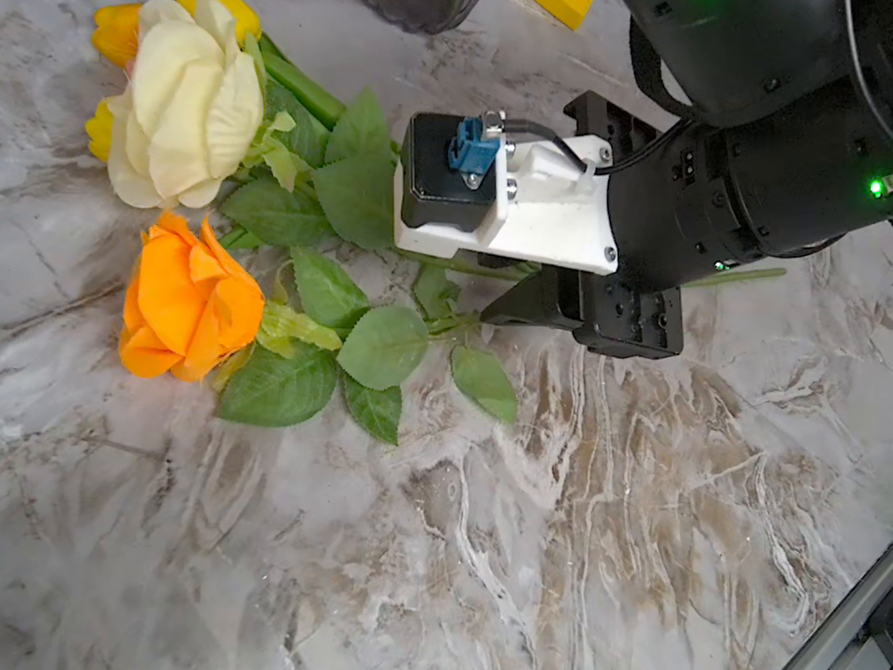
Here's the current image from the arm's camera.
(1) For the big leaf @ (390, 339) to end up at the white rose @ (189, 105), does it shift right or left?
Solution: left
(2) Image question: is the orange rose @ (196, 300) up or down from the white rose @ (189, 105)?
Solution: down
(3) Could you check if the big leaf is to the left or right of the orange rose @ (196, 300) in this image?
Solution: right
